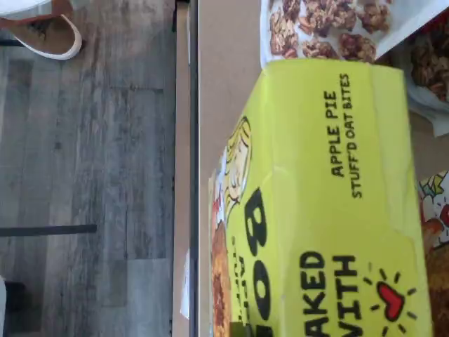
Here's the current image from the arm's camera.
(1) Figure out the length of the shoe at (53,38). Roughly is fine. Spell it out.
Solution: Thirteen centimetres.
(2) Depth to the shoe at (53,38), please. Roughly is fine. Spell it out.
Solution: One hundred one centimetres.
